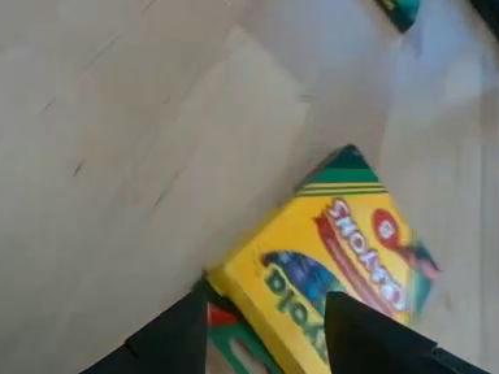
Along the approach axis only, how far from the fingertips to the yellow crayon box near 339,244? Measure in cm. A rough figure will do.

I'd say 5 cm.

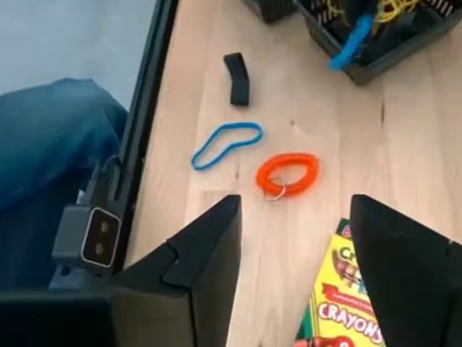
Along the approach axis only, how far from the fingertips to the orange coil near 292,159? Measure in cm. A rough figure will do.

I'd say 23 cm.

